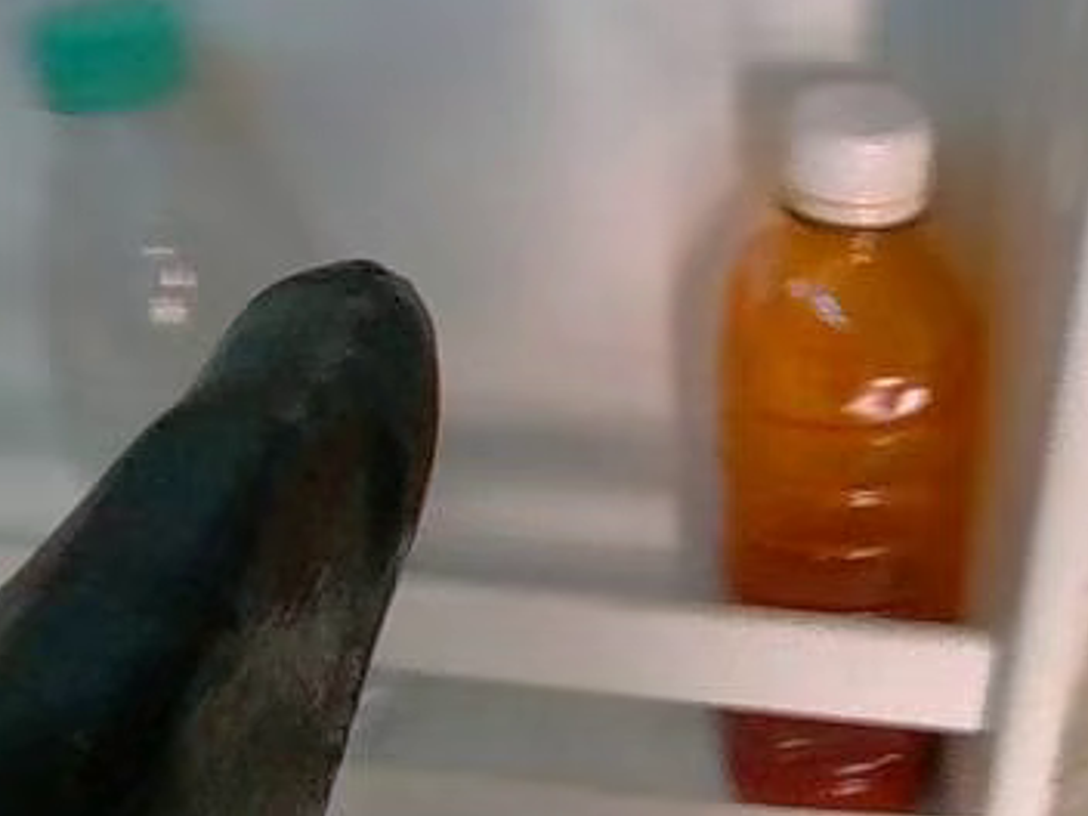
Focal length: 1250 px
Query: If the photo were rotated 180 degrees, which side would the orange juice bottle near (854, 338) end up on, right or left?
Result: Left
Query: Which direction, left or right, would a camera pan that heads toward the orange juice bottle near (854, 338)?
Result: Right
